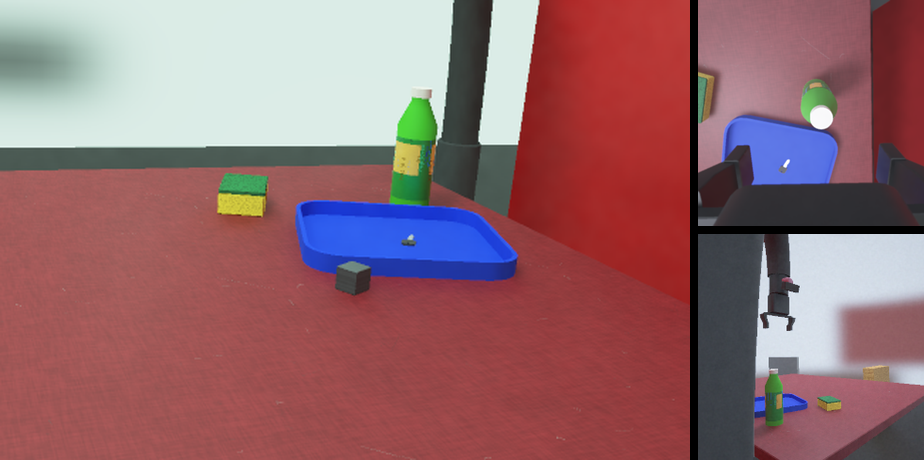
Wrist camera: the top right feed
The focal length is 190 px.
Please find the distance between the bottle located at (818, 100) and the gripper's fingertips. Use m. Something like 0.163 metres.
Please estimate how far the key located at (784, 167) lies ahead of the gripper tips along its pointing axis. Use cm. Roughly 30.3 centimetres ahead of the tips.
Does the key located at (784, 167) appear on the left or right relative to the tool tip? Left, no doubt.
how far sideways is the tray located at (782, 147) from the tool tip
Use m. Maybe 0.077 metres to the left.
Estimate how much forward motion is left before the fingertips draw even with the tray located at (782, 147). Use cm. Approximately 30.6 centimetres.
